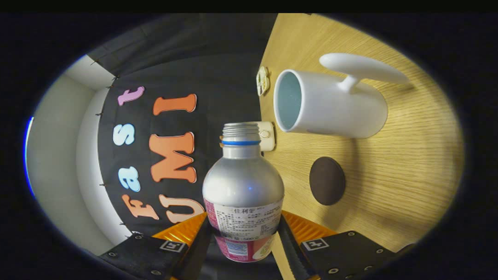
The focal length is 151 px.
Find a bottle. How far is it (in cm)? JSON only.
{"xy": [243, 190], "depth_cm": 9.4}
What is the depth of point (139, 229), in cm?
81.4
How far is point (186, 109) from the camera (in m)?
0.682
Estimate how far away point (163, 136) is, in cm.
70.5
